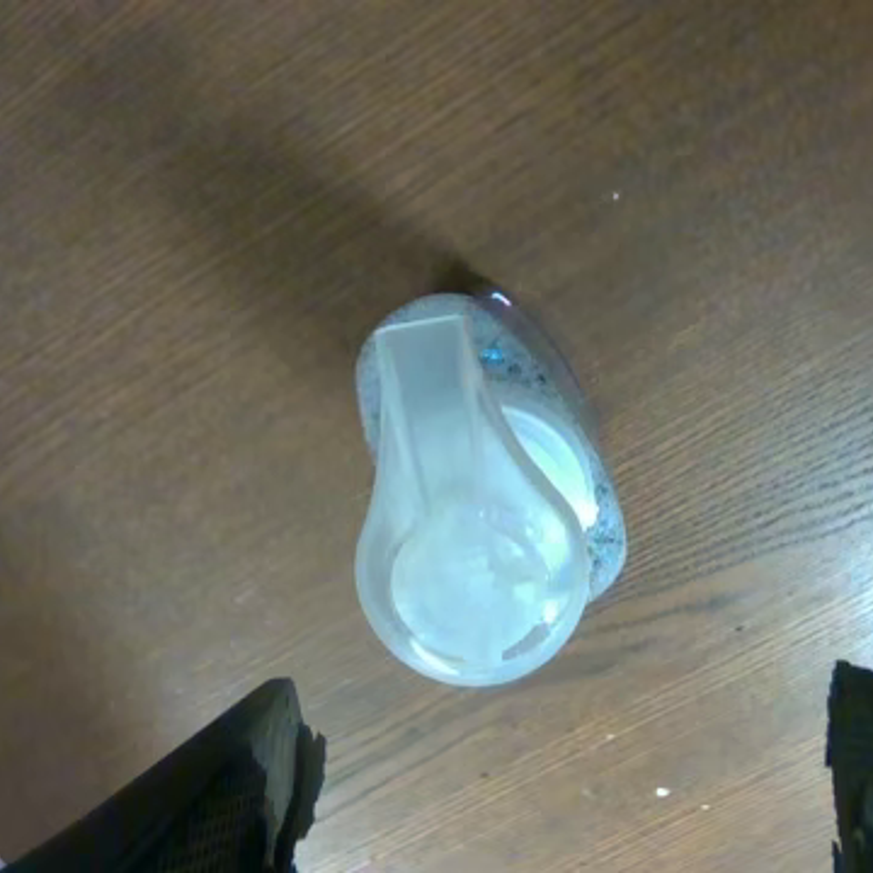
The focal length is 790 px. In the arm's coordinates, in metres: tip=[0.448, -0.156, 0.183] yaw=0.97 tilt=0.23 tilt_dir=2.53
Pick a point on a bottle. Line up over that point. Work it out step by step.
Bottle: pixel (495, 534)
Going straight down, the gripper lands at: (532, 633)
Gap right in the image ~ -0.006 m
Gap up in the image ~ 0.015 m
Image right, in the arm's axes = (cos(yaw), sin(yaw)) = (cos(0.97), sin(0.97)) = (0.565, 0.825)
Image up, in the arm's axes = (-sin(yaw), cos(yaw)) = (-0.825, 0.565)
Move = gap right * image right + gap up * image up = -0.006 * (0.565, 0.825) + 0.015 * (-0.825, 0.565) = (-0.016, 0.004) m
Goal = tip + move = (0.448, -0.156) + (-0.016, 0.004) = (0.432, -0.152) m
Length of the move = sqrt((-0.016)**2 + 0.004**2) = 0.016 m
Lined up already (within 0.02 m)? 0.016 < 0.02, so yes
